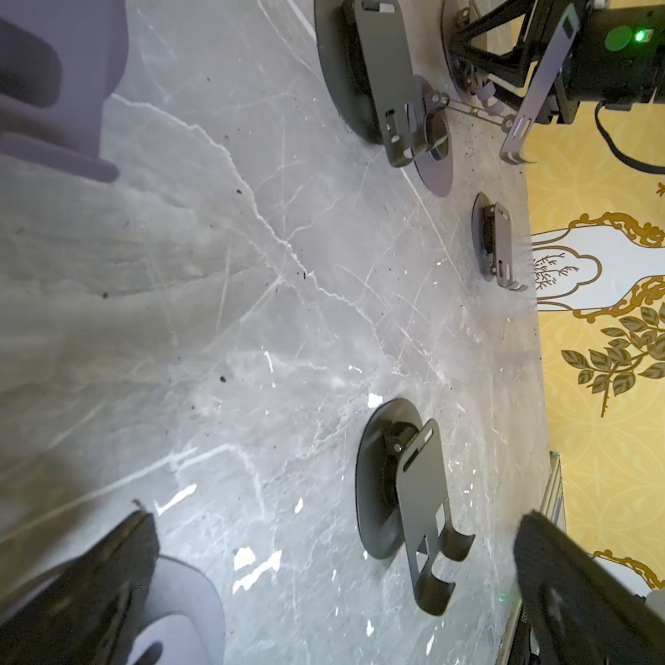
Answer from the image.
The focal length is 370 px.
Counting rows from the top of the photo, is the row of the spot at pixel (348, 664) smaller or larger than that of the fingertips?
larger
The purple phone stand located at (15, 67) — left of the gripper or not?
yes
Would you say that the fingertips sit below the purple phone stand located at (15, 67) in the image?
yes
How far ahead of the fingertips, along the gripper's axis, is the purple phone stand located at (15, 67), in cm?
3.2 cm
